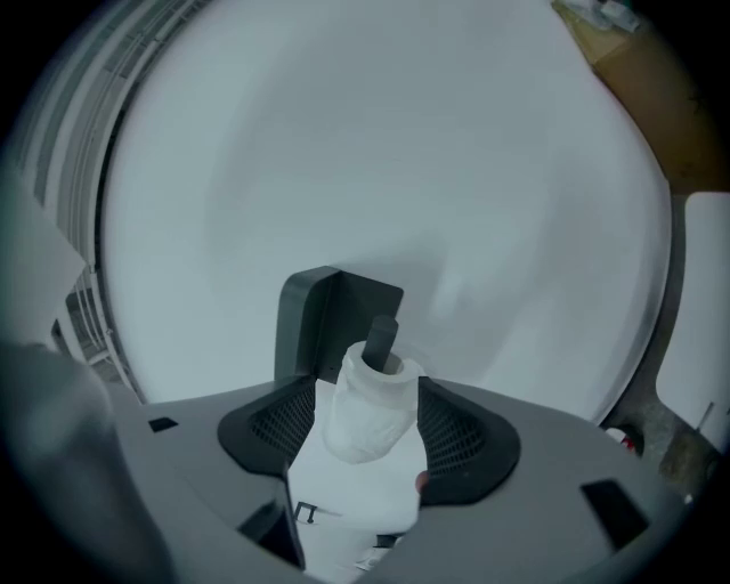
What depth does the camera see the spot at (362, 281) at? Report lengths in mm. about 175 mm
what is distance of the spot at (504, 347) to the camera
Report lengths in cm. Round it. about 17 cm
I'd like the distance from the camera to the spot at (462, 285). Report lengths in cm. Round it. about 17 cm
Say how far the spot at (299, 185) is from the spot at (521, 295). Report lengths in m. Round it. about 0.28 m
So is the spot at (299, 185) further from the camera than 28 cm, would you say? no
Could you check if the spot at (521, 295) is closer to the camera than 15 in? yes
